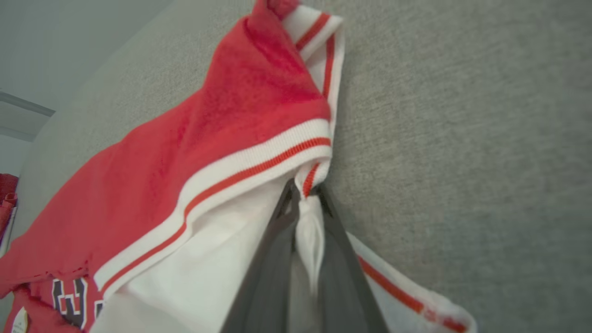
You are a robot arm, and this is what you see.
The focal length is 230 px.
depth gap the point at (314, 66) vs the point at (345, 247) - 2.8 cm.
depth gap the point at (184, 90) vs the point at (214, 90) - 6.0 cm.
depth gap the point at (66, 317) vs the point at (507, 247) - 10.2 cm.
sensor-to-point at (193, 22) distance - 17.6 cm.
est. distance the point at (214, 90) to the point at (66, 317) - 22.3 cm.
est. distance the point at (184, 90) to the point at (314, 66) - 10.1 cm.
